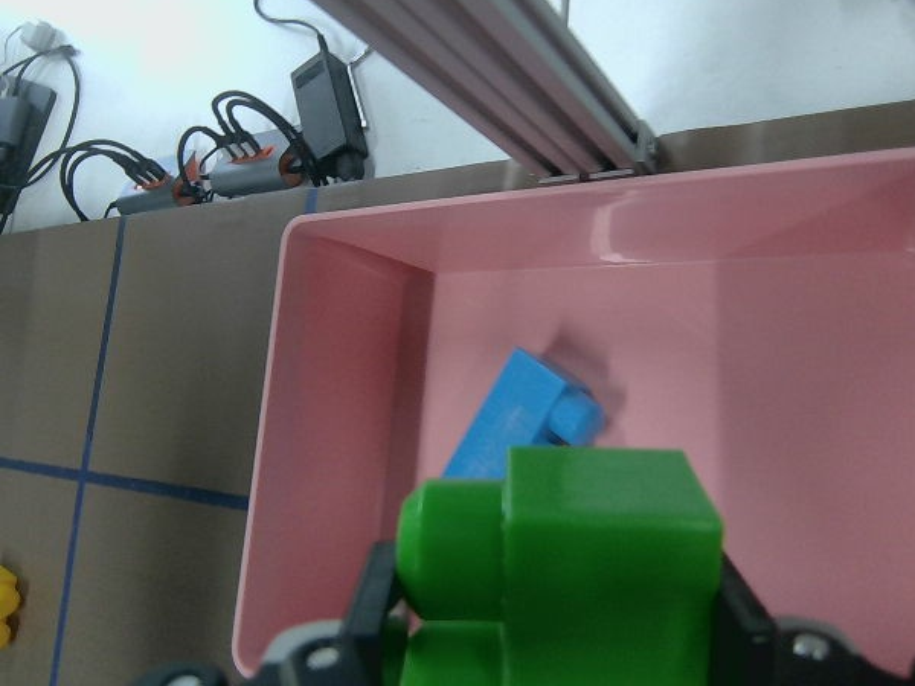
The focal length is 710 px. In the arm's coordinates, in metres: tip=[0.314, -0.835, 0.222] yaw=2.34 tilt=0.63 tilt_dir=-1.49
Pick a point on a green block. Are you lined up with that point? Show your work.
Green block: at (565, 566)
Spot straight below the gripper: (543, 575)
Gap right in the picture ~ 0.025 m
Gap up in the picture ~ 0.004 m
Picture right, in the arm's axes = (cos(yaw), sin(yaw)) = (cos(2.34), sin(2.34)) = (-0.696, 0.718)
Picture up, in the arm's axes = (-sin(yaw), cos(yaw)) = (-0.718, -0.696)
Move = gap right * picture right + gap up * picture up = 0.025 * (-0.696, 0.718) + 0.004 * (-0.718, -0.696) = (-0.020, 0.015) m
Goal = tip + move = (0.314, -0.835) + (-0.020, 0.015) = (0.294, -0.820) m
Distance to move = sqrt((-0.020)**2 + 0.015**2) = 0.025 m
Lined up (within 0.02 m)? 0.025 >= 0.02, so no
